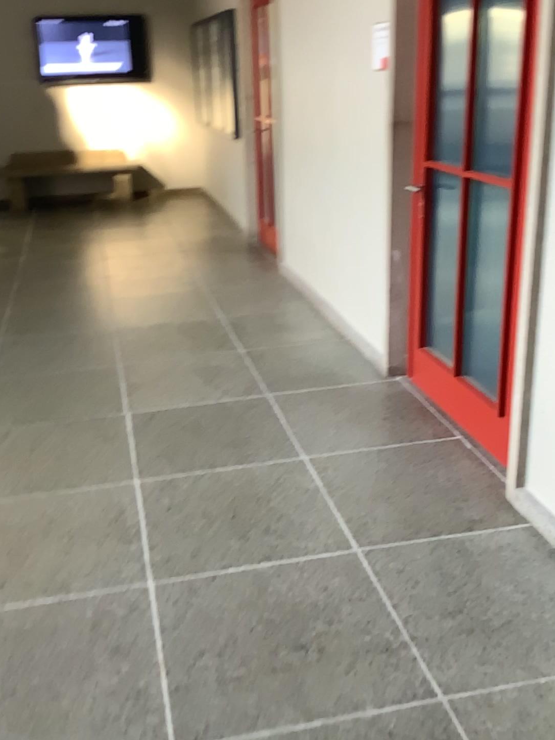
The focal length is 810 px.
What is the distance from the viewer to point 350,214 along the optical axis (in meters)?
4.38

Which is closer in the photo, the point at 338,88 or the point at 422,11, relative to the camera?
the point at 422,11

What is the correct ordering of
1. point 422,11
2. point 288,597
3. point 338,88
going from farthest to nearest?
1. point 338,88
2. point 422,11
3. point 288,597

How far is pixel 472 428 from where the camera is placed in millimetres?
3366

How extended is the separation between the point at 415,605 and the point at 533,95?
162cm

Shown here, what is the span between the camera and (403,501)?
119 inches

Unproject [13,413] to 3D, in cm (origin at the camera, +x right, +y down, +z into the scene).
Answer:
(-127, 21, 389)

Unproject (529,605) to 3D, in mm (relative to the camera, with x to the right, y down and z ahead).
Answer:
(749, 696, 2466)

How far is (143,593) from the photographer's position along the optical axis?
257 centimetres

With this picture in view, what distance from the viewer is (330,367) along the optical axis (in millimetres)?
4315

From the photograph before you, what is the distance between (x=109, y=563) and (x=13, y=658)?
19.1 inches

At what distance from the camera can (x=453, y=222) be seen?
404cm

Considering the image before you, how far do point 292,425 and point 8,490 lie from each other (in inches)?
48.9

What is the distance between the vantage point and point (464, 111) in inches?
150

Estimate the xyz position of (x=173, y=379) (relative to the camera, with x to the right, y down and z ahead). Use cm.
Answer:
(-54, 5, 425)

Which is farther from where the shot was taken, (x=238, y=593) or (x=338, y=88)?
(x=338, y=88)

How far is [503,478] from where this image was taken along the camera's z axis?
3.12 metres

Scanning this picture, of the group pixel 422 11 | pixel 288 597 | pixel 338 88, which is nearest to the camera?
pixel 288 597

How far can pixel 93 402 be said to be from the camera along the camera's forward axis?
4.00 metres

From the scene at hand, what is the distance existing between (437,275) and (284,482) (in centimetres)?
142

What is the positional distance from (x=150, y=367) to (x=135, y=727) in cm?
253

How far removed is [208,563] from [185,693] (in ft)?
1.88
